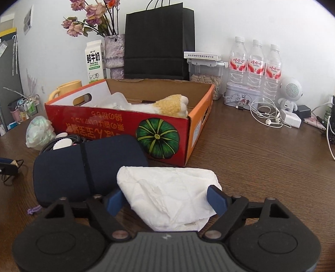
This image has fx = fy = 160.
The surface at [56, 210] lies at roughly seven centimetres from the camera.
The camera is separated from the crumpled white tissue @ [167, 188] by twelve centimetres.
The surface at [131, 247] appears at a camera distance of four centimetres.
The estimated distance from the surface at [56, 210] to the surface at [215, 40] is sixty-two centimetres.
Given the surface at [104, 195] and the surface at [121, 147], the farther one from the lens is the surface at [121, 147].
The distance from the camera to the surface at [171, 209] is eleven centimetres.
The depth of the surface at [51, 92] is one hundred eighteen centimetres.
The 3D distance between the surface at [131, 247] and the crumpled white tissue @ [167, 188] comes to eight centimetres.
